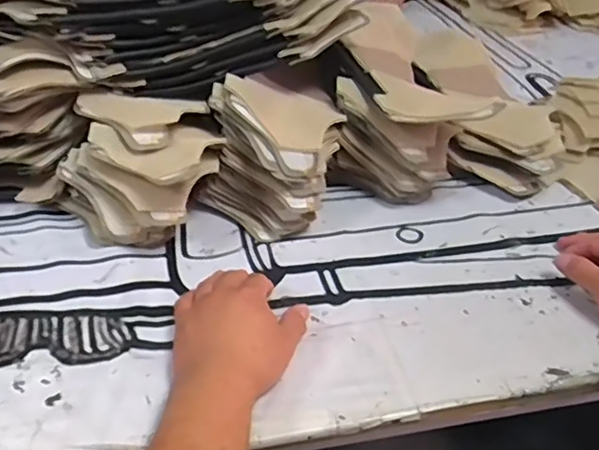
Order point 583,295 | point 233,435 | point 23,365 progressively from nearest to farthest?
point 233,435
point 23,365
point 583,295

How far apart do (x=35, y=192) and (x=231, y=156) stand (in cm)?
24.2

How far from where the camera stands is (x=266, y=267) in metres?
0.640

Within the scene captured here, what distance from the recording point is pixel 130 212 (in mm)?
639

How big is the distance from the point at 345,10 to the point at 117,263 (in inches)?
15.83

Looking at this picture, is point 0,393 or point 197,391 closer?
point 197,391

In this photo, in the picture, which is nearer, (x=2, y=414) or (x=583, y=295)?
(x=2, y=414)

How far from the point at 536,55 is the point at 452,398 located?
889 millimetres

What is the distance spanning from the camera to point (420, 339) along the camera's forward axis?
0.542 metres

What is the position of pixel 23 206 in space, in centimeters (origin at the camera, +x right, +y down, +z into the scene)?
(-33.7, -2.3, 71.2)

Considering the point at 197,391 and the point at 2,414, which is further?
the point at 2,414

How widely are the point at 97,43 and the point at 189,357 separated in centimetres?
38.5

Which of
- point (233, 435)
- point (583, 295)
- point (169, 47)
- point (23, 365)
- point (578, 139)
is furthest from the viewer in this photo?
point (578, 139)

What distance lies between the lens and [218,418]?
41.4 centimetres

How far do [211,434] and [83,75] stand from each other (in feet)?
1.440

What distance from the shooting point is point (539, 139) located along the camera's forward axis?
0.732m

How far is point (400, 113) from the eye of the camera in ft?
2.138

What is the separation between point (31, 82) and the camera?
2.039 feet

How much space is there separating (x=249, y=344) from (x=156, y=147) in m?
0.258

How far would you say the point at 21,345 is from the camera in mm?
537

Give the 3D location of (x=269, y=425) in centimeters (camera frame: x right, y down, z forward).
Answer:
(-2.4, 16.4, 47.7)

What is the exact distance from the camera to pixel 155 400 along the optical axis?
1.617ft

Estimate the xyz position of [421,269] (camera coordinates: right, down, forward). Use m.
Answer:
(0.132, 0.048, 0.629)
